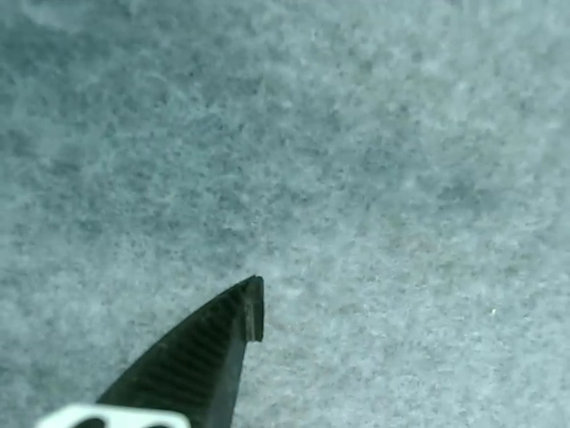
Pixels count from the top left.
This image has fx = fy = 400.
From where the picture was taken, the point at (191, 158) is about 12.4 cm away.
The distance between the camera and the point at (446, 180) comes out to 12.7 cm.
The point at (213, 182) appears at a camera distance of 12.6 cm.
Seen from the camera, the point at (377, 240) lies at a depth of 13.3 cm.
